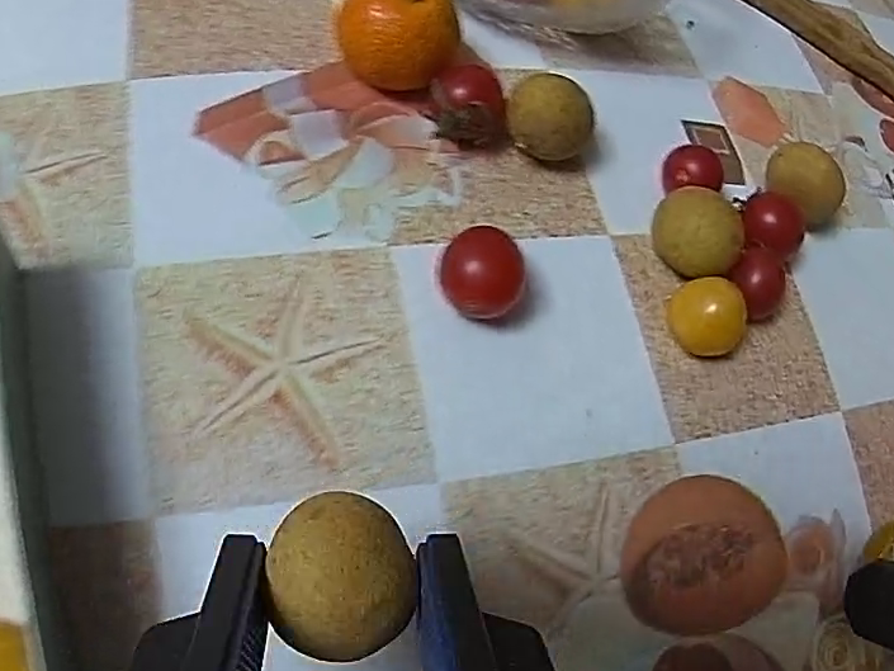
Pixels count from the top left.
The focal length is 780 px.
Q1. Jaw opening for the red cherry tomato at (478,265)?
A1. About 2.2cm.

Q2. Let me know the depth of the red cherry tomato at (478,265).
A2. I'd estimate 18.3cm.

